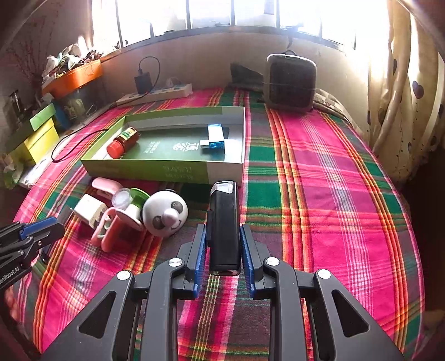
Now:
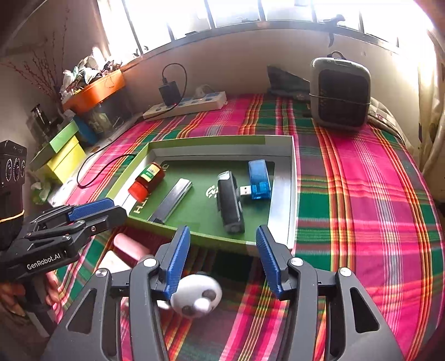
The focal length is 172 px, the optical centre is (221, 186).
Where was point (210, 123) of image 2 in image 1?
[177, 106]
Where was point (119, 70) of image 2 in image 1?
[99, 60]
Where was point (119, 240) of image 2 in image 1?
[97, 182]
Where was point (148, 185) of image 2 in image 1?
[125, 143]
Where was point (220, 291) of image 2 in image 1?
[186, 207]
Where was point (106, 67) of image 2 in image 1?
[89, 56]
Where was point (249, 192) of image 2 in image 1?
[207, 144]
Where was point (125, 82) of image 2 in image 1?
[103, 72]
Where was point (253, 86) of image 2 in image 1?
[216, 80]
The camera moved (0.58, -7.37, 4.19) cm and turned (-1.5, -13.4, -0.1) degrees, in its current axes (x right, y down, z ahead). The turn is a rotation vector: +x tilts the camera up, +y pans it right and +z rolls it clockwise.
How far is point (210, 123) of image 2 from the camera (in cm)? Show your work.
Same point in image 1: (177, 106)
Lens distortion: too large to triangulate
Depth ≈ 34.9 cm
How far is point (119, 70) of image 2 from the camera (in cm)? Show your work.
Same point in image 1: (99, 60)
Lens distortion: too large to triangulate
Depth ≈ 43.8 cm
